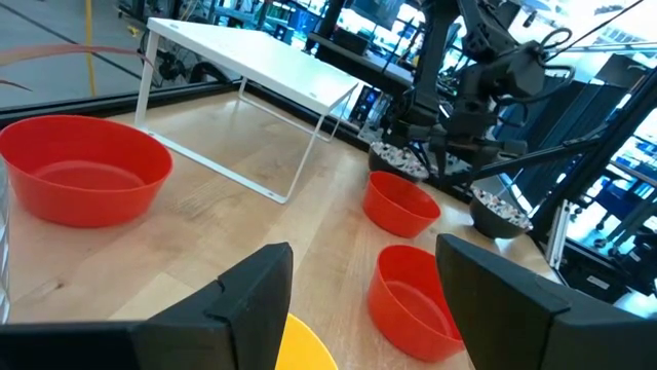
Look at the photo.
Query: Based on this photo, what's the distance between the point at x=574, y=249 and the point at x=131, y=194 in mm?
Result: 852 mm
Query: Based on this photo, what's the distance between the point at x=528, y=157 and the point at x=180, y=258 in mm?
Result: 690 mm
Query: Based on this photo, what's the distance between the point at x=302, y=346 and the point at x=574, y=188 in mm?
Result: 717 mm
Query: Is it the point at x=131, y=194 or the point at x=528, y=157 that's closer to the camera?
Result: the point at x=131, y=194
